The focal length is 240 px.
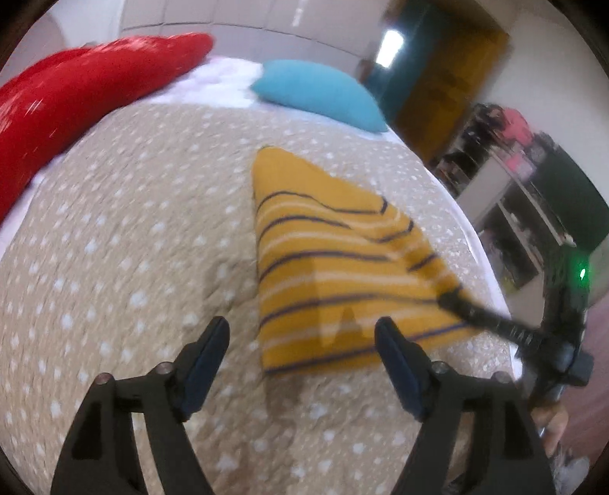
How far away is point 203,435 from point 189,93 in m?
0.807

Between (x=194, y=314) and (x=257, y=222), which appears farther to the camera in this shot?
(x=257, y=222)

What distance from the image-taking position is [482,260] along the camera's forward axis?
439mm

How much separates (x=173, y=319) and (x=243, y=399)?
10.2 cm

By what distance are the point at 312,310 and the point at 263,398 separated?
9.5 cm

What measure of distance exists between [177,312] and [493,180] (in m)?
1.982

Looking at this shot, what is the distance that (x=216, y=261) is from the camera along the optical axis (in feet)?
0.834

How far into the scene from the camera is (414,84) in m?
2.350

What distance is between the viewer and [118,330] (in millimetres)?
168

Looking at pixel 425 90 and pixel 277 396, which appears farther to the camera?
pixel 425 90

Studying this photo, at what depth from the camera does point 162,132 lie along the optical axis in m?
0.358

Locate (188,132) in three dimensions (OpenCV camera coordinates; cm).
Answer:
(-22.2, -22.4, 38.1)

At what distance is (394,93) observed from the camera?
2524 mm

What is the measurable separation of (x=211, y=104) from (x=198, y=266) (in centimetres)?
52.7

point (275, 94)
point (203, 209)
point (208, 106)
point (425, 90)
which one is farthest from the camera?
point (425, 90)

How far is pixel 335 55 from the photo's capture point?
5.460 feet

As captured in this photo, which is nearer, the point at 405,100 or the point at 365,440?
the point at 365,440

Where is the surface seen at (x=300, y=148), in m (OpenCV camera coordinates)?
(-0.007, -0.201, 0.452)

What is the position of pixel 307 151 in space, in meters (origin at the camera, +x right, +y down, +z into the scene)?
(0.007, -0.195, 0.454)

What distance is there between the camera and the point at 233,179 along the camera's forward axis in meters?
0.346

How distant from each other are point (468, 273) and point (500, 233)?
1.409 metres

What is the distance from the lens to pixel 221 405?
165 mm

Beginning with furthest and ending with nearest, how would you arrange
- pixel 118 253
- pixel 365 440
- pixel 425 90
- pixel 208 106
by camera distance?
pixel 425 90, pixel 208 106, pixel 118 253, pixel 365 440
